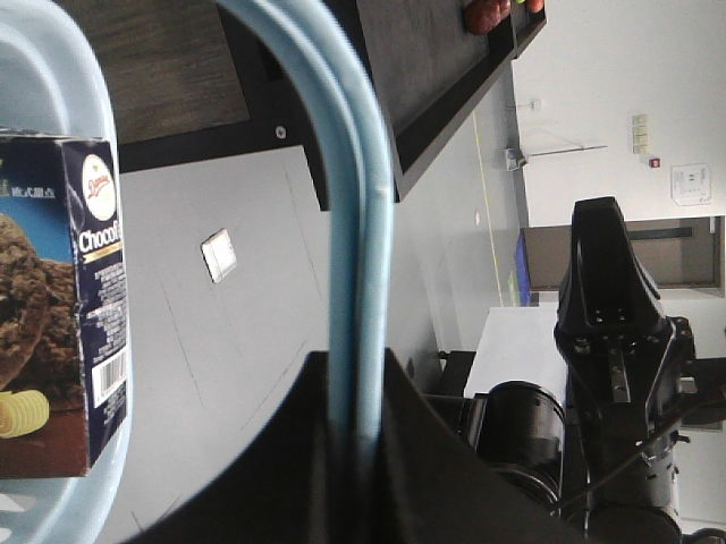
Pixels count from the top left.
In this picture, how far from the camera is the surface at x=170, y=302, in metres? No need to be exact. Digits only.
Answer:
1.40
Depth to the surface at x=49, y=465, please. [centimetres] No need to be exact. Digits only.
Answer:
21
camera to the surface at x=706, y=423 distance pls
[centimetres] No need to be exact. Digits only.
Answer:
33
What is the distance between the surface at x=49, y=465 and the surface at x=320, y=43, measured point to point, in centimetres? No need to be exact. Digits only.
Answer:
20
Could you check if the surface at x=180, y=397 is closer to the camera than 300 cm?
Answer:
yes
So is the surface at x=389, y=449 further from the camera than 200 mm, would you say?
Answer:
no
